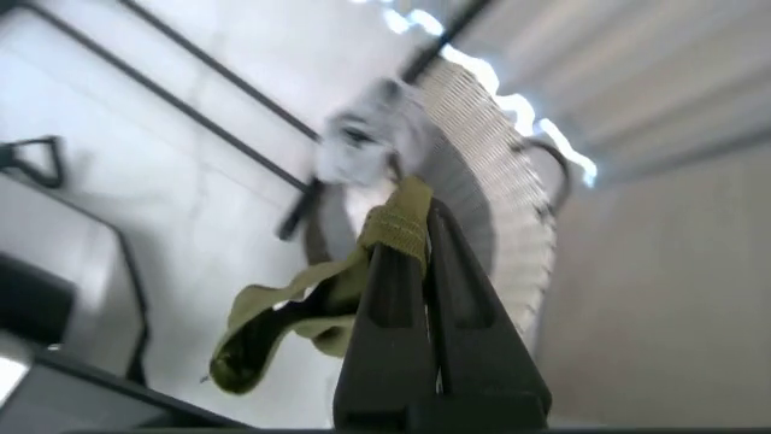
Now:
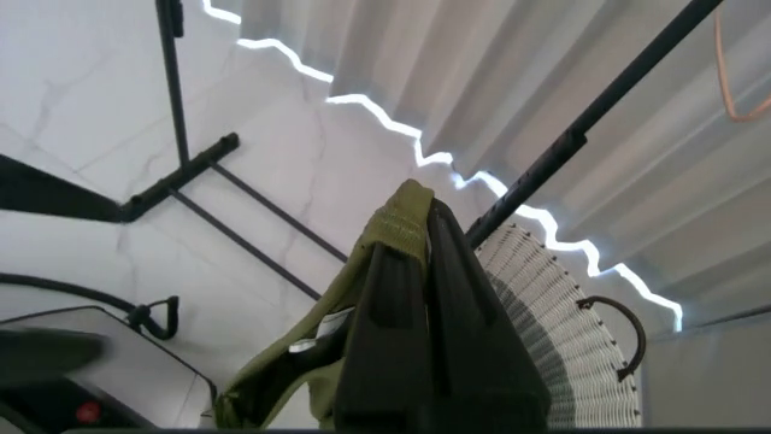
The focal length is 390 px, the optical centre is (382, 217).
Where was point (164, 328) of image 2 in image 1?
[50, 175]
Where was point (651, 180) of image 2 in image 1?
[597, 31]
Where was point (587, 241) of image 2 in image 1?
[520, 96]
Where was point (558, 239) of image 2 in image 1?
[498, 93]
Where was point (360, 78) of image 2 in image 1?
out of view
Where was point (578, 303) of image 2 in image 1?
[513, 149]
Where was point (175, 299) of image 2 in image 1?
[55, 140]
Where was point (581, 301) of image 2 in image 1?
[516, 147]
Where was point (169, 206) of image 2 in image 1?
[27, 25]
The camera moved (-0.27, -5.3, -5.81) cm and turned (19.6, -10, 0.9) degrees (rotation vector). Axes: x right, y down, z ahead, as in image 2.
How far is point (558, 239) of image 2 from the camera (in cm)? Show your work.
Match in image 1: (498, 93)
Lens distortion: small
With the camera's turn undone = (498, 93) rotated by (-19.6, 10, -0.9) degrees = (568, 225)
Disparity in y = 225 - 239 = -14 px
Pixels from centre = 225 - 217 = 8 px
Depth = (focal length * move down - pixels from centre * move ahead) / disparity = (390 * (-5.3) - 8 * (-5.81)) / (-14) = (-2067 - (-46.48)) / (-14) = -2020.52 / (-14) = 144.3 cm
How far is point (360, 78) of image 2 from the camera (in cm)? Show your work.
Match in image 1: out of view, so can't triangulate
Estimated depth: about 141.1 cm
